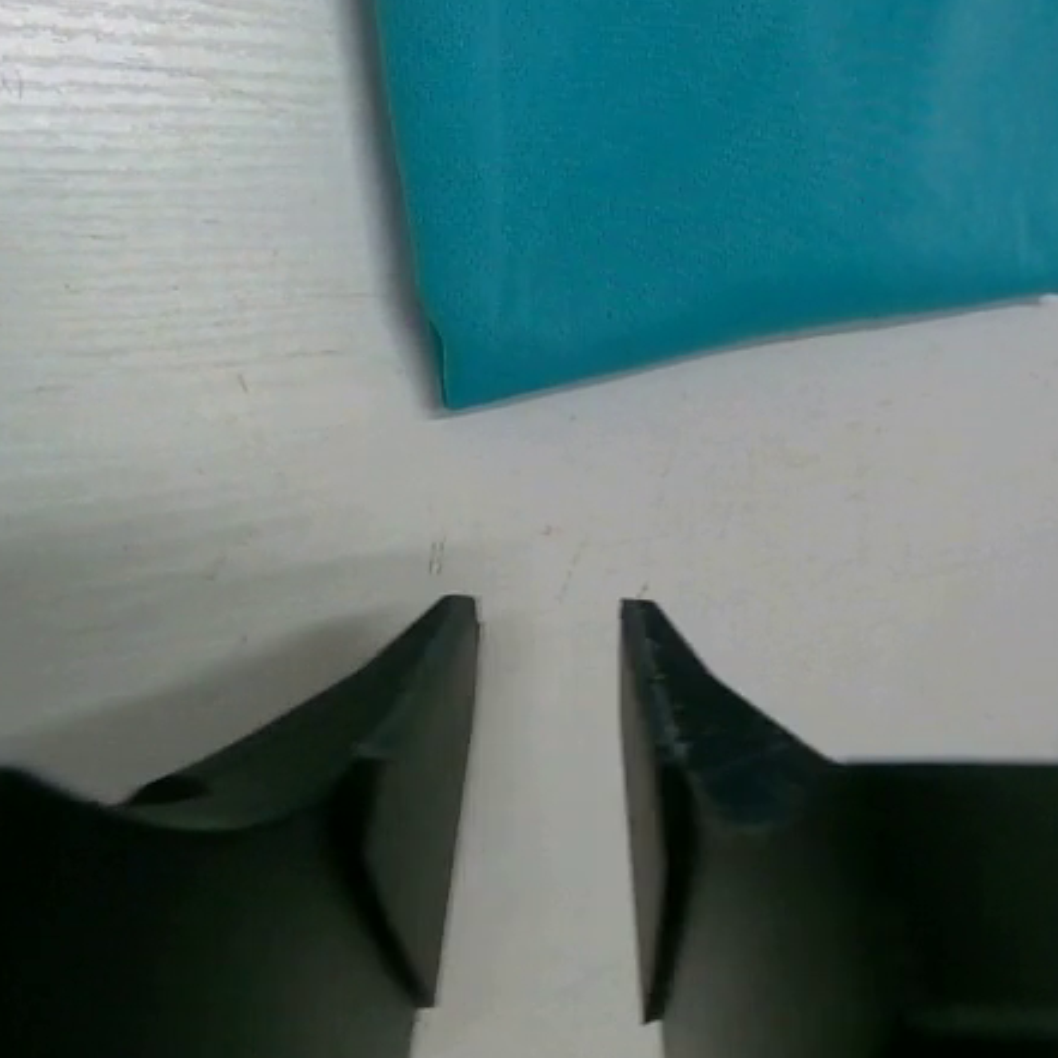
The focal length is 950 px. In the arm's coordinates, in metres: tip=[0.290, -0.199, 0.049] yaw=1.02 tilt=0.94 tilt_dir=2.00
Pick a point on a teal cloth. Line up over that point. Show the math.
Teal cloth: at (680, 142)
Going straight down, the gripper lands at: (433, 577)
Gap right in the picture ~ 0.046 m
Gap up in the picture ~ 0.082 m
Picture right, in the arm's axes = (cos(yaw), sin(yaw)) = (cos(1.02), sin(1.02)) = (0.523, 0.852)
Picture up, in the arm's axes = (-sin(yaw), cos(yaw)) = (-0.852, 0.523)
Move = gap right * picture right + gap up * picture up = 0.046 * (0.523, 0.852) + 0.082 * (-0.852, 0.523) = (-0.046, 0.082) m
Target = tip + move = (0.290, -0.199) + (-0.046, 0.082) = (0.244, -0.117) m
Distance to move = sqrt((-0.046)**2 + 0.082**2) = 0.094 m
Already lined up (within 0.02 m)? 0.094 >= 0.02, so no
